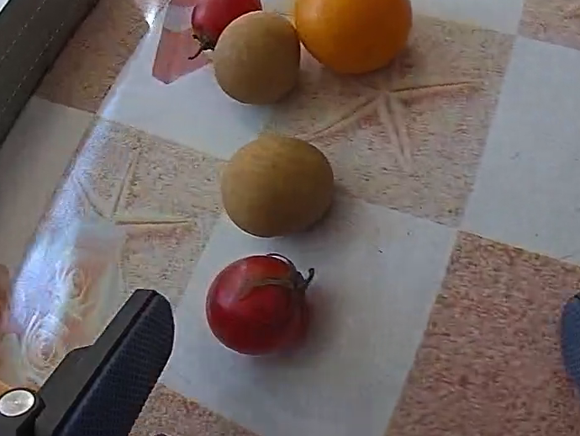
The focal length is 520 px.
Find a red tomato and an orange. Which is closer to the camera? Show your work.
Red tomato: at (258, 295), depth ~ 10.7 cm
Orange: at (351, 10), depth ~ 13.4 cm
Depths: 10.7 < 13.4
Answer: red tomato
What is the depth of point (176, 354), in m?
0.122
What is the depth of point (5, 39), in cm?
15.3
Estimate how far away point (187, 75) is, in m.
0.164
